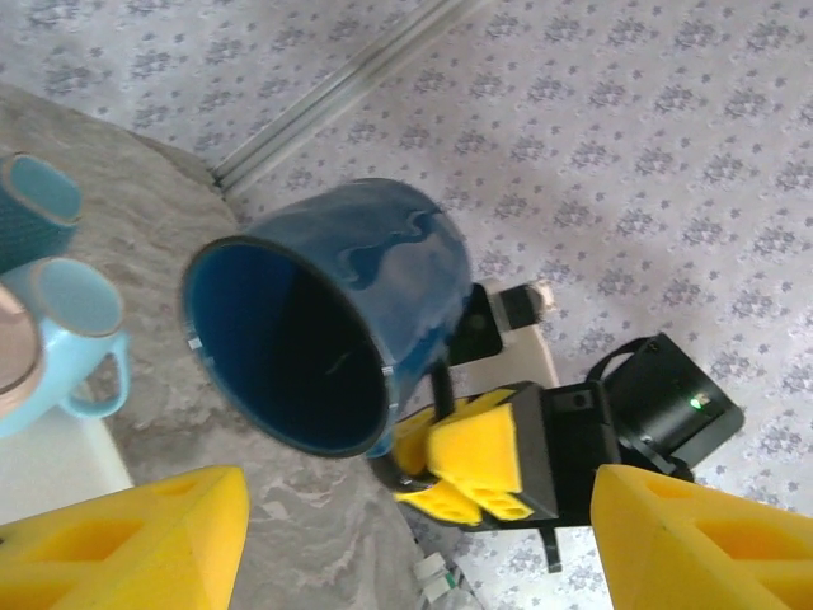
> Pushing it toward the image centre, which direction does the light blue mug seen at 74,305 go: left or right?
A: right
B: left
A: right
> Should an alarm that triggers when the navy mug seen at 320,311 is right of the gripper in the camera view stay silent?
A: no
B: yes
B: yes
> A person facing toward the camera: which side of the light blue mug seen at 74,305 is the navy mug seen at 320,311 on for them, right or left?
A: left
B: right
A: left
